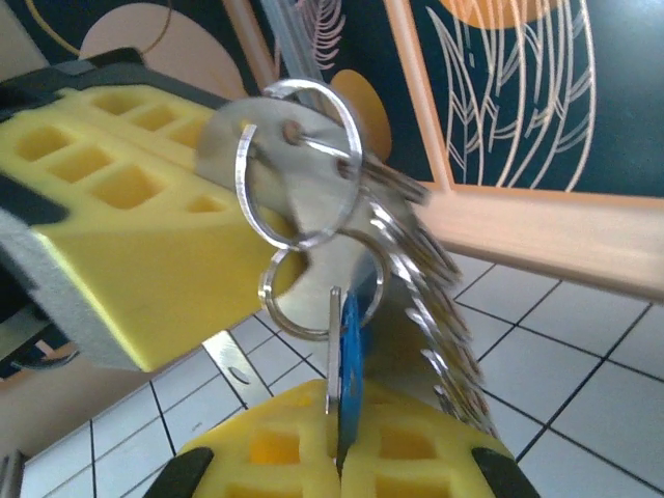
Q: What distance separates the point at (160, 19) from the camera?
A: Approx. 25.2 inches.
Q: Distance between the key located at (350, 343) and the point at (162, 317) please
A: Approx. 1.3 inches.
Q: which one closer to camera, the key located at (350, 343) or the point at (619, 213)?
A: The key located at (350, 343).
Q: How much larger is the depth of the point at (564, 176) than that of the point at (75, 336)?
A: Approx. 15.3 inches.
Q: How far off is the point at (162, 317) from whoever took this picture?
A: Approx. 2.9 inches.
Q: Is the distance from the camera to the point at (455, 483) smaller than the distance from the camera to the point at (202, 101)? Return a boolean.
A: True
